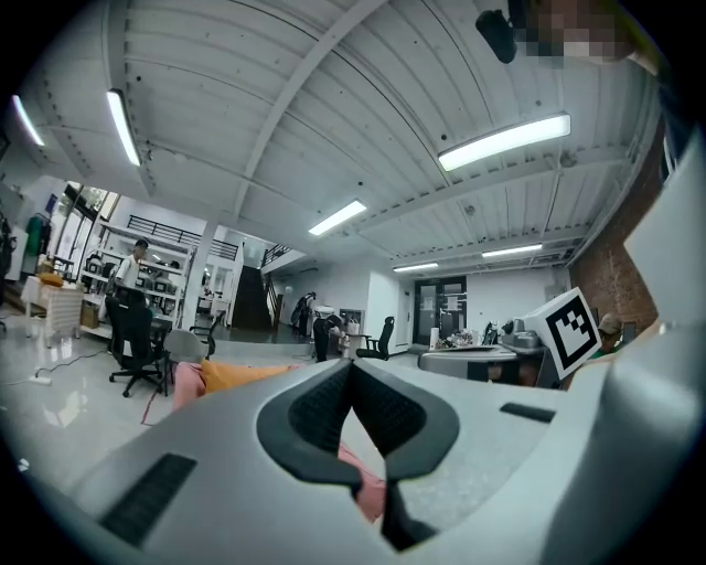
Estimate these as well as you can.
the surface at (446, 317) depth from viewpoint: 2.32 m
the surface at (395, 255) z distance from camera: 4.37 m
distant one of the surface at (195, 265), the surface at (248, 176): The surface at (195, 265)
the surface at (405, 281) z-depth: 5.19 m
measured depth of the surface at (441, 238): 3.16 m
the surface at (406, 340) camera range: 4.96 m
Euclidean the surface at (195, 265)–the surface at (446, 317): 4.38 m
